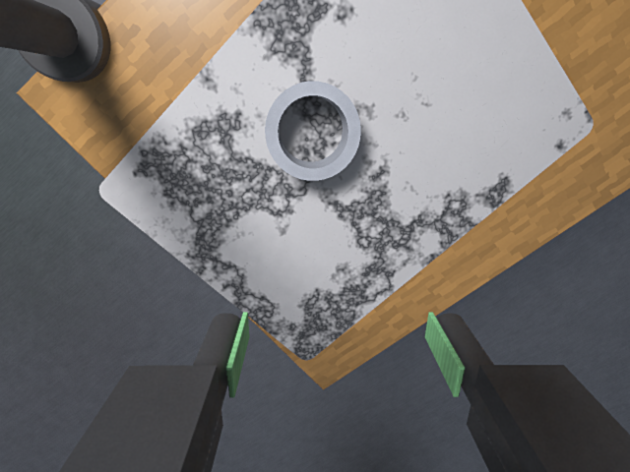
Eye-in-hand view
Can you confirm the jaws are lined up with the roll of tape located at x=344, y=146 to within 2 cm? (Y/N)
=> N
Looking through the gripper camera, what's the vertical distance between the gripper's aim line and point x=108, y=103?
=> Up 6.2 cm
I'm trying to aim at point x=424, y=135 — tell me the sideways and up/down shift.
=> Right 13.3 cm / up 2.5 cm
vertical distance from gripper axis to point x=121, y=145 (gripper frame)?
=> Up 1.6 cm
Compute the depth of the roll of tape in camera coordinates.
=> 40.0 cm
how much further does the gripper need to advance to be level with point x=121, y=145
=> 33.8 cm
